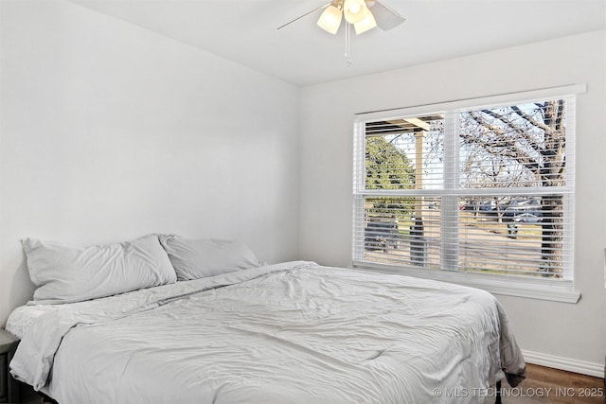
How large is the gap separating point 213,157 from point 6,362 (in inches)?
79.0

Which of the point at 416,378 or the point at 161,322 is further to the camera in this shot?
the point at 161,322

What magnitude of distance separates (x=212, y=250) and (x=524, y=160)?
2.52 m

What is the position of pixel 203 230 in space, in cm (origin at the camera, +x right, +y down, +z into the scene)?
(-83, 23, 333)

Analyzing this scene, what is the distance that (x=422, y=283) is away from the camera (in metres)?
2.61

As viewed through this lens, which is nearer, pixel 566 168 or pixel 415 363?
pixel 415 363

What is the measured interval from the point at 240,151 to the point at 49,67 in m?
1.62

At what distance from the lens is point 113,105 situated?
107 inches

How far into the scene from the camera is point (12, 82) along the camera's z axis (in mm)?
2234

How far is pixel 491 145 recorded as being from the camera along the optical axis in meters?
3.32

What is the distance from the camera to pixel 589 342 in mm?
2906

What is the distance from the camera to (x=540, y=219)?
10.2 ft

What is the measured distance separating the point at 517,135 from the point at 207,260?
2593 mm

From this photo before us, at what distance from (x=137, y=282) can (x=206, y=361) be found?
1.24 m

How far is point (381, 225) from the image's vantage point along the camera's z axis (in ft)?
12.8

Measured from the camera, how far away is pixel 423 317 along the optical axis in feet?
6.15

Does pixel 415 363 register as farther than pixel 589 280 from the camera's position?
No

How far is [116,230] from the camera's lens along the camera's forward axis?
272 cm

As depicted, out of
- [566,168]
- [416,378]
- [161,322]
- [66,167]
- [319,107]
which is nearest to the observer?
[416,378]

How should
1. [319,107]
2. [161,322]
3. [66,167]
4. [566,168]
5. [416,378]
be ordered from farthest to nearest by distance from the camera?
[319,107] > [566,168] > [66,167] > [161,322] > [416,378]

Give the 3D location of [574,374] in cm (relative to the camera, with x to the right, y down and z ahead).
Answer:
(197, 125, 292)

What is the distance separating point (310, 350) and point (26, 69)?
7.29 feet

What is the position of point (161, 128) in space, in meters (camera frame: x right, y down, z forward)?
(-1.06, -0.55, 3.02)
